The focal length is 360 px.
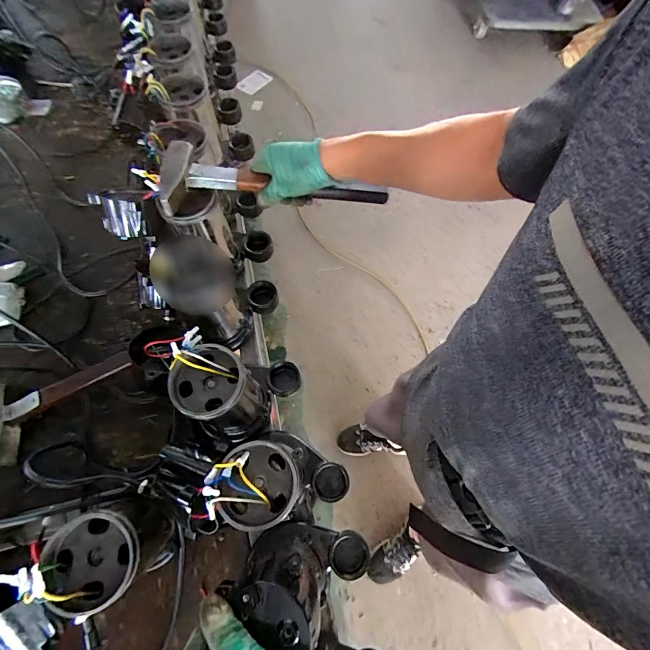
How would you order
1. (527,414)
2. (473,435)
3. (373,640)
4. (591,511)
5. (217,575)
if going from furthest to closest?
(373,640) → (217,575) → (473,435) → (527,414) → (591,511)

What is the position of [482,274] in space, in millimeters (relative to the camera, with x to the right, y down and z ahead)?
(701, -225, 1586)

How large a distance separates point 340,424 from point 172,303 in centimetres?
90.5

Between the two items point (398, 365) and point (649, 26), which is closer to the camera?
point (649, 26)

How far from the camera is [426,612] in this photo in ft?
3.720

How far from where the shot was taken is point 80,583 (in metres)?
0.367

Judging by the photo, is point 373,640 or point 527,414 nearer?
point 527,414

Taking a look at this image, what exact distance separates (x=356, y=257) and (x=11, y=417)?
1.403 m

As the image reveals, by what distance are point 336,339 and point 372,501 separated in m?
0.617

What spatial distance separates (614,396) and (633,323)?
0.040 m

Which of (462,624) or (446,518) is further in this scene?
(462,624)

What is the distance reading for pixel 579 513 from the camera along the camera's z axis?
0.213 meters

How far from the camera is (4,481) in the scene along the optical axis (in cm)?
54.7

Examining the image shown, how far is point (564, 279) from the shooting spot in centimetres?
22.1

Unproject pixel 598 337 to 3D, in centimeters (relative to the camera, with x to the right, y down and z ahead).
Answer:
(15.2, 0.7, 19.8)

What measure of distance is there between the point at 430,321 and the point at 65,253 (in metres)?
1.283

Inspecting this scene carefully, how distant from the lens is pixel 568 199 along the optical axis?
0.238 metres

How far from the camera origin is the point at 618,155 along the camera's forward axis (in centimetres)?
20.9

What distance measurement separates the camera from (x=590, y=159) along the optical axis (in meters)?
0.233

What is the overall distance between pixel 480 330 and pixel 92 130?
0.955m

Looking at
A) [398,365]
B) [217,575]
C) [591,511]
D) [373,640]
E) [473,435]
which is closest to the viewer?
[591,511]

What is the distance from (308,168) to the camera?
48.0 cm

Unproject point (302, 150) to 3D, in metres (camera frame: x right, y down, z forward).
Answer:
(-0.030, -0.233, 0.477)
